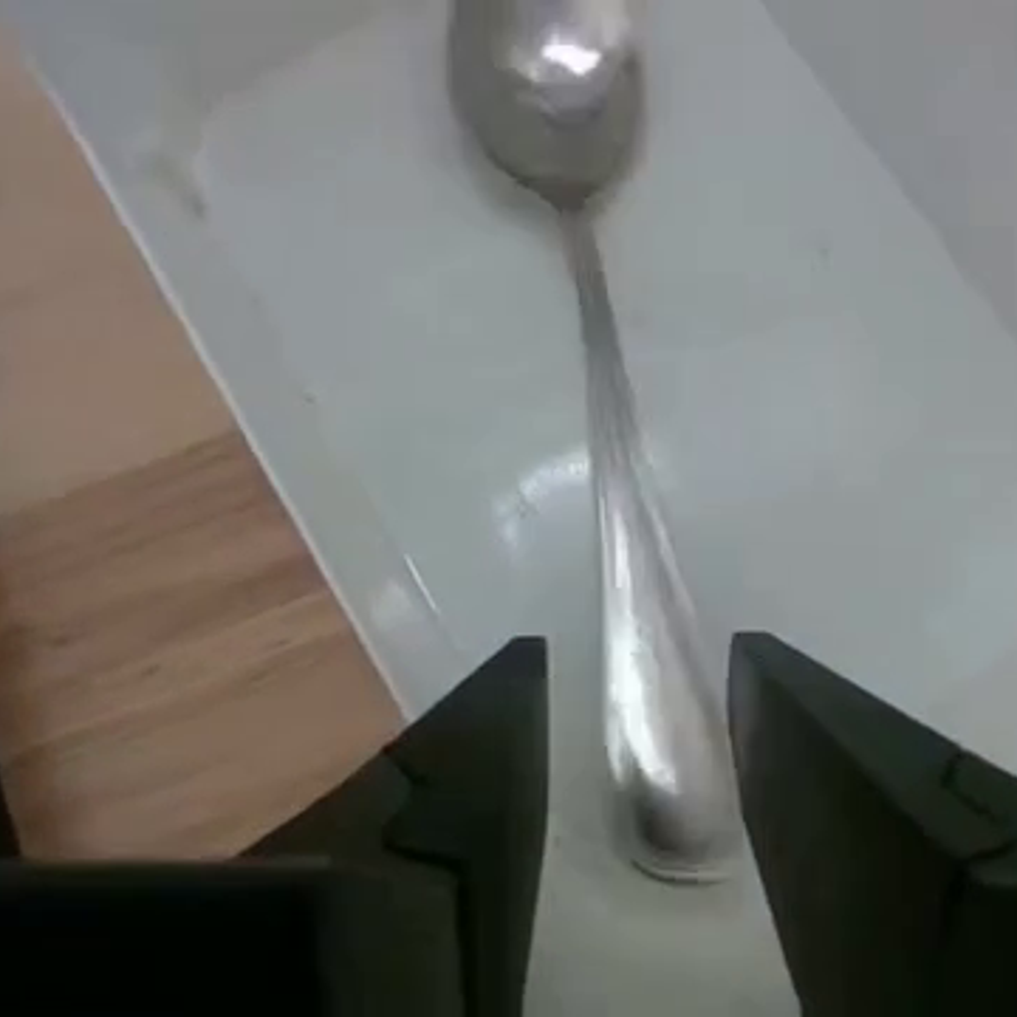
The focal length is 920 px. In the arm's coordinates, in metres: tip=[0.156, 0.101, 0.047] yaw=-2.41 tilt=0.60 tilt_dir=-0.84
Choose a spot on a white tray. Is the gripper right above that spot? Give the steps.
White tray: at (933, 337)
Going straight down, the gripper lands at: (624, 702)
Gap right in the picture ≈ 0.063 m
Gap up in the picture ≈ 0.072 m
Picture right, in the arm's axes = (cos(yaw), sin(yaw)) = (cos(-2.41), sin(-2.41)) = (-0.744, -0.668)
Picture up, in the arm's axes = (-sin(yaw), cos(yaw)) = (0.668, -0.744)
Move = gap right × picture right + gap up × picture up = 0.063 × (-0.744, -0.668) + 0.072 × (0.668, -0.744) = (0.001, -0.096) m
New position = tip + move = (0.156, 0.101) + (0.001, -0.096) = (0.157, 0.005) m
Length of the move = √(0.001² + (-0.096)²) = 0.096 m
Lined up (within 0.02 m)? 0.096 ≥ 0.02, so no
